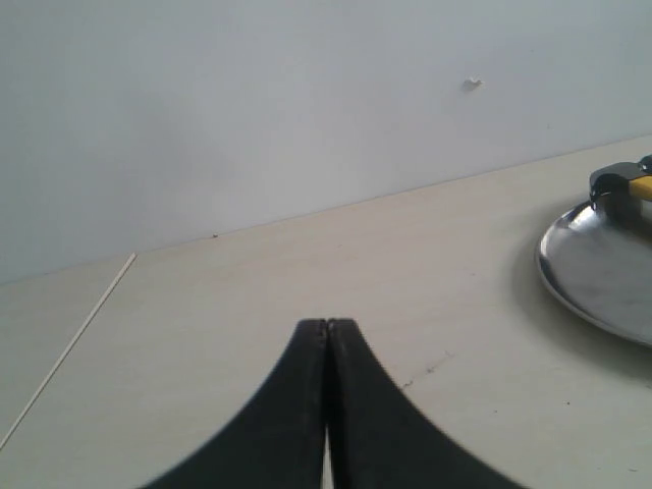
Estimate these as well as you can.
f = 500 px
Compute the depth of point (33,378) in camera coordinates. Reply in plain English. The estimated depth of point (33,378) from the camera is 0.524 metres.
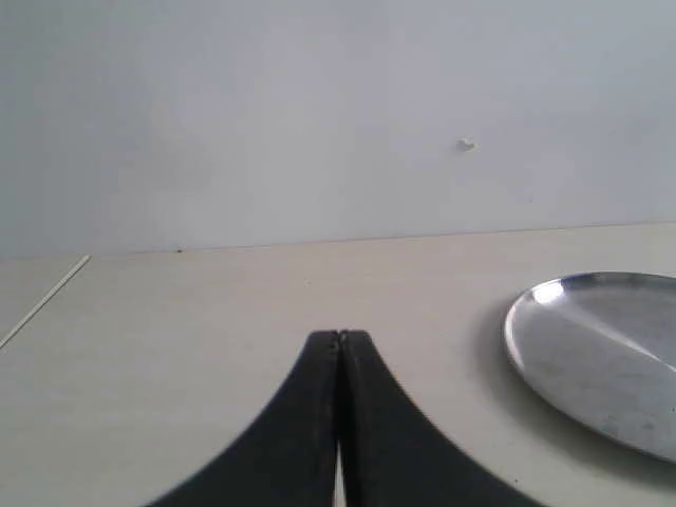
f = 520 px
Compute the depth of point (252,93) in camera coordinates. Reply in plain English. The estimated depth of point (252,93) from the camera is 0.617 metres.
